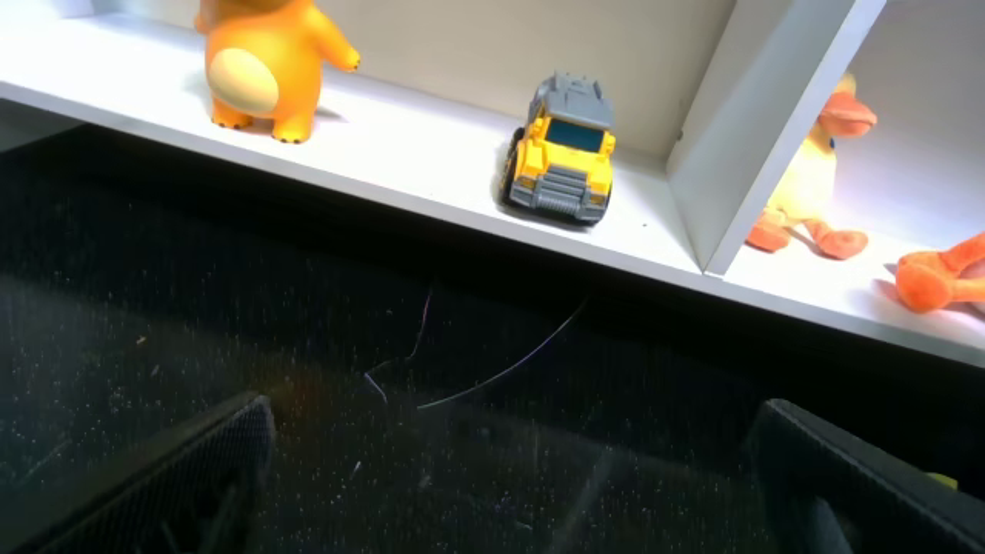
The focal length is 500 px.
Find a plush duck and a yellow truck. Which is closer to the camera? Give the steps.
Plush duck: pixel (805, 190), depth: about 33.6 cm
Yellow truck: pixel (559, 163), depth: about 27.8 cm
Depths: 27.8 < 33.6
Answer: yellow truck
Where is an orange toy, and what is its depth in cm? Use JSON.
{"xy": [274, 37], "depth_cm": 28.6}
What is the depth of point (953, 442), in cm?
36.3
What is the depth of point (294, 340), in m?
0.31
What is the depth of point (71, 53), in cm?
36.0
